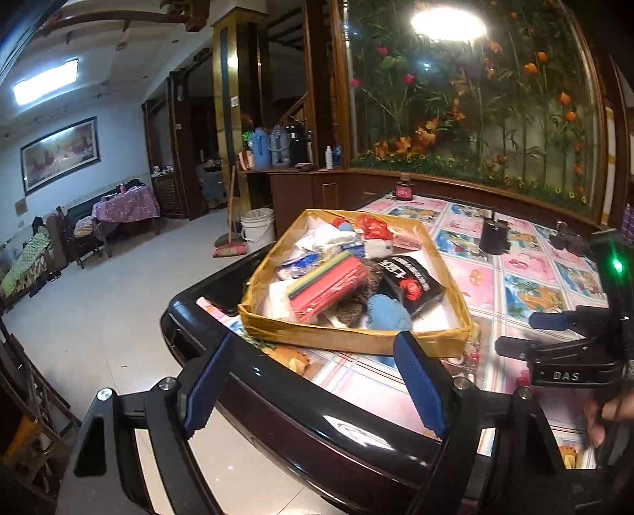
The spot at pixel (365,128) appears at a camera distance of 58in.
Seen from the camera, the spot at pixel (390,100) lies at a depth of 49in.
The distance of the black packet located at (412,283) from the yellow box located at (357,341) is about 4in.
The 3D distance between the spot at pixel (186,292) and the spot at pixel (407,212) comes to 22in.
